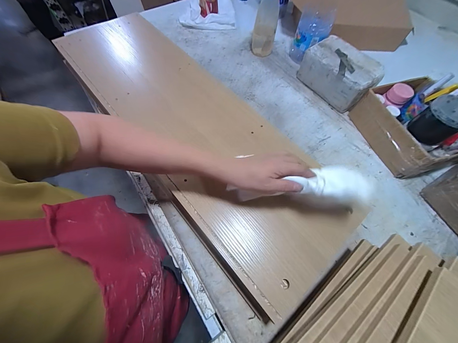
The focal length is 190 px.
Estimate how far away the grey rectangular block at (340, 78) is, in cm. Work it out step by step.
Edges: (309, 47), (365, 93)
Actual size ~ 22.4 cm
Size in the image = sqrt((365 - 309)**2 + (93 - 47)**2) = 72 px
Depth = focal length * actual size / size in the image = 190 * 22.4 / 72 = 59.1 cm
